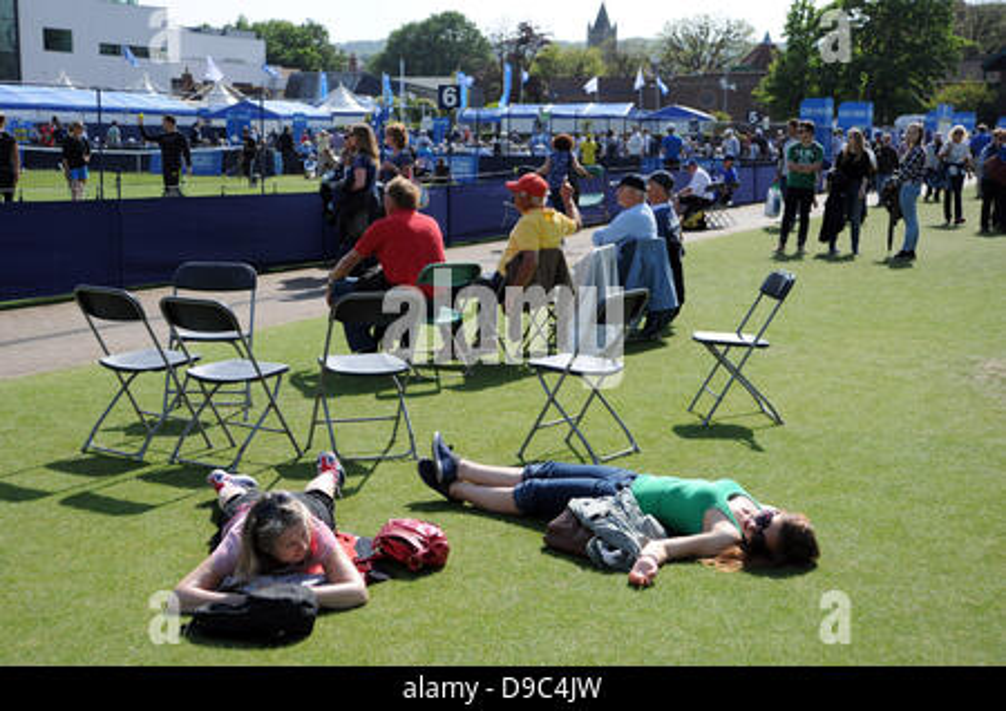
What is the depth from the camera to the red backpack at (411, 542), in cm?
469.1
